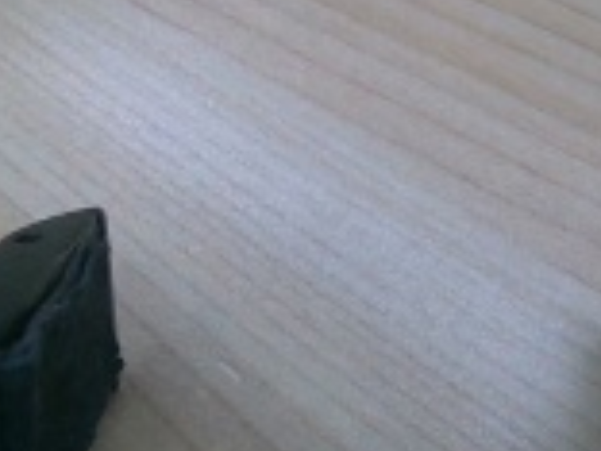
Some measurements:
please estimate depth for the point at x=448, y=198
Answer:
119 millimetres, roughly.
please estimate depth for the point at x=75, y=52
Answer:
131 millimetres, roughly.
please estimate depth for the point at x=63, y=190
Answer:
119 millimetres, roughly.
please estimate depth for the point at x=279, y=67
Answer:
130 millimetres, roughly.
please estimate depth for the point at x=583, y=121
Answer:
127 millimetres, roughly.
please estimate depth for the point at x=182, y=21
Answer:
135 millimetres, roughly.
